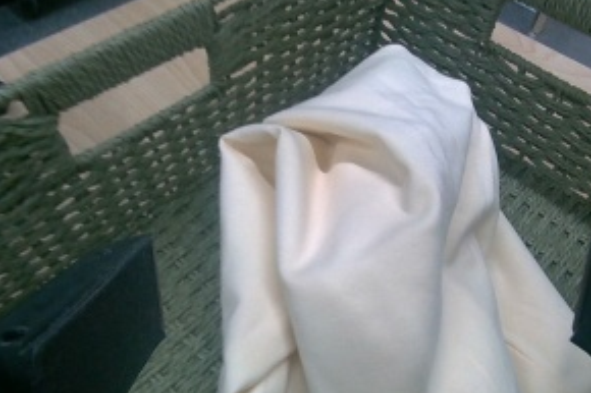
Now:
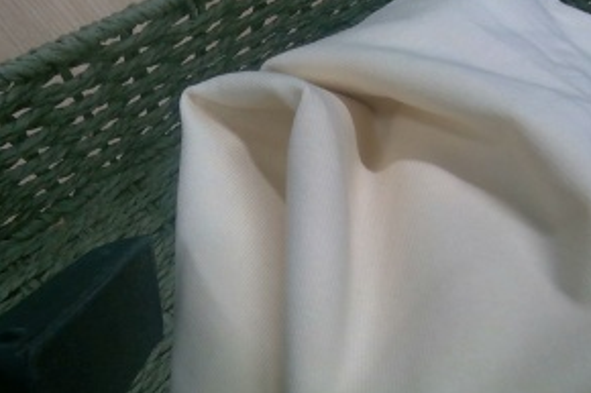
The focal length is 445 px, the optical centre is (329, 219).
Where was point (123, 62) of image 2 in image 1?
[181, 128]
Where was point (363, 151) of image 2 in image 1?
[319, 162]
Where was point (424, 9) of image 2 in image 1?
[348, 85]
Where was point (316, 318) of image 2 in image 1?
[290, 232]
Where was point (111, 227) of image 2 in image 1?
[171, 233]
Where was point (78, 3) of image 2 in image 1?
[138, 95]
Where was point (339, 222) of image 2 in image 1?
[300, 191]
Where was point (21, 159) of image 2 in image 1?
[122, 189]
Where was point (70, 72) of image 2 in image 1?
[153, 135]
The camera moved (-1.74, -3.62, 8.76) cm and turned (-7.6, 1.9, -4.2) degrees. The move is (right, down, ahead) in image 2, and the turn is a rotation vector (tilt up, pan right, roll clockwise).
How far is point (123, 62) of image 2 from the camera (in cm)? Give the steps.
In image 1: (181, 128)
Lens distortion: small
Corrected for the turn = (181, 128) rotated by (7.6, -1.9, 4.2) degrees = (168, 51)
Disparity in x = 168 - 123 = 45 px
Pixels from centre = 168 - 329 = -161 px
Depth = (focal length * move right - pixels from centre * move ahead) / disparity = (445 * (-1.74) - (-161) * 8.76) / 45 = (-774.3 - (-1410.36)) / 45 = 636.06 / 45 = 14.1 cm
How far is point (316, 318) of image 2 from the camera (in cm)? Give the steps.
In image 1: (290, 232)
Lens distortion: small
Corrected for the turn = (290, 232) rotated by (7.6, -1.9, 4.2) degrees = (276, 169)
Disparity in y = 169 - 318 = -149 px
Pixels from centre = 169 - 219 = -50 px
Depth = (focal length * move down - pixels from centre * move ahead) / disparity = (445 * (-3.62) - (-50) * 8.76) / (-149) = (-1610.9 - (-438)) / (-149) = -1172.9 / (-149) = 7.9 cm
